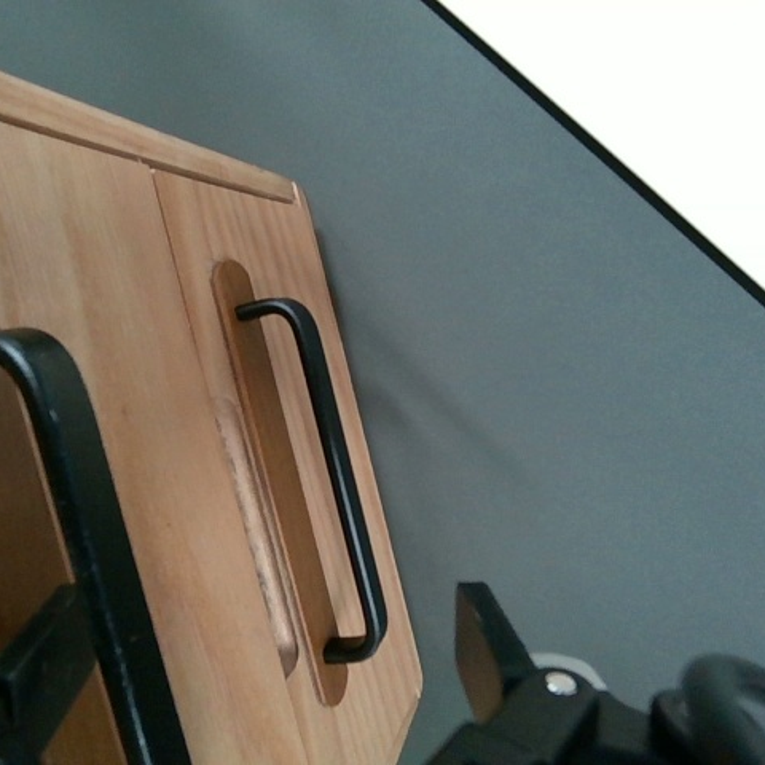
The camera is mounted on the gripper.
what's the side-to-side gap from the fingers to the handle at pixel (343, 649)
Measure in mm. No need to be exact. right 26
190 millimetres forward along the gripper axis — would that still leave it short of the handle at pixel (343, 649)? No
